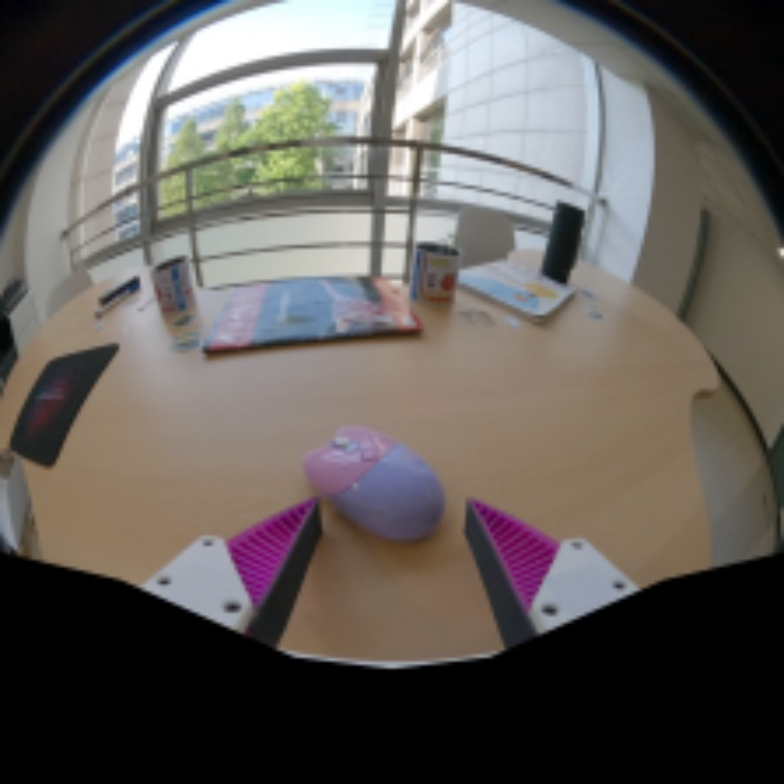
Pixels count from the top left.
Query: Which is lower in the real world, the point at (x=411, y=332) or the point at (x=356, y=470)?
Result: point at (x=411, y=332)
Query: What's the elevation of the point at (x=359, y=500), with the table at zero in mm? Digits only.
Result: 30
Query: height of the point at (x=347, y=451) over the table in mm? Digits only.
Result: 34
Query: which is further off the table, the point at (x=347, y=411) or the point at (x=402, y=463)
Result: point at (x=402, y=463)
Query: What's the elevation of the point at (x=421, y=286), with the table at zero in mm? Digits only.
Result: 29
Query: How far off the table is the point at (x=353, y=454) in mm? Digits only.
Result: 35
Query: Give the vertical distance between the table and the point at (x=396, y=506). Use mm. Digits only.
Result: 33
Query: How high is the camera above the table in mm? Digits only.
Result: 195
